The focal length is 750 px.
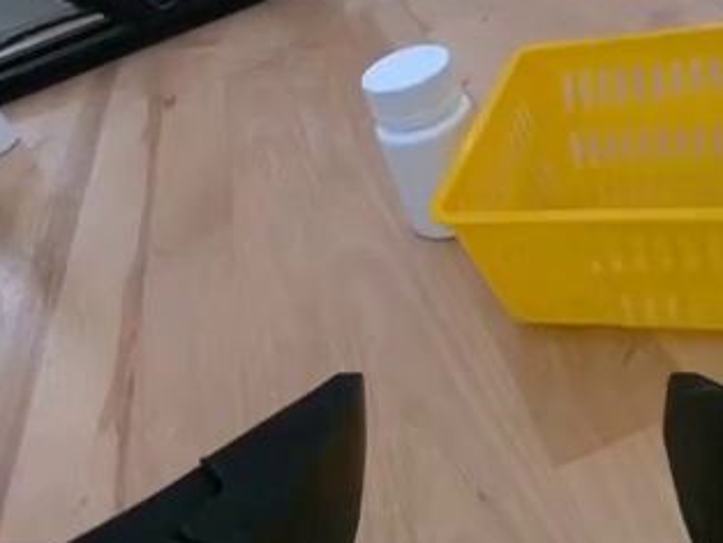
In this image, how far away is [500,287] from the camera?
0.242 meters

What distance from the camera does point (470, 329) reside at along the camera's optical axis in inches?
10.63

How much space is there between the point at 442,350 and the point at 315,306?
68 millimetres

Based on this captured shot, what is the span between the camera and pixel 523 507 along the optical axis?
20.9 cm

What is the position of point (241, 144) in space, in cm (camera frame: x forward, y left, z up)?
(45.6, 7.0, 7.6)

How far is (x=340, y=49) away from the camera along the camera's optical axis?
20.53 inches

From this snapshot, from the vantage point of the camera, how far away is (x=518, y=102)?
11.05 inches

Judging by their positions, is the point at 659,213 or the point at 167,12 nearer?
the point at 659,213

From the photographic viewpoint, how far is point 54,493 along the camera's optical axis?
28.5 cm

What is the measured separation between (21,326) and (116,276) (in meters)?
0.050

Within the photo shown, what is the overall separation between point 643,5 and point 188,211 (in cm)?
28.3

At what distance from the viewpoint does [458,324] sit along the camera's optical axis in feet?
0.900

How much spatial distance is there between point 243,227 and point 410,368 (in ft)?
0.488

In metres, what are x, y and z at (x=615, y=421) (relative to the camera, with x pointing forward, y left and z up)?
(0.218, -0.076, -0.045)

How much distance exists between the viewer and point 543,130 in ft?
0.956

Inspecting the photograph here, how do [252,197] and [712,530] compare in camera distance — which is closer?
[712,530]

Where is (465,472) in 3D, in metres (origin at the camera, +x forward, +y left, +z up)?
(0.225, -0.032, -0.061)

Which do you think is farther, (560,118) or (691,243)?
(560,118)

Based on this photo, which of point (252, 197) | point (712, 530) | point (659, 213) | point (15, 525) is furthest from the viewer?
point (252, 197)

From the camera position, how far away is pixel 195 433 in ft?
0.924

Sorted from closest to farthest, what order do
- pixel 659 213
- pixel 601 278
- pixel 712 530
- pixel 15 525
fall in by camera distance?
pixel 712 530, pixel 659 213, pixel 601 278, pixel 15 525

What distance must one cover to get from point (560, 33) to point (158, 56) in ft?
1.205
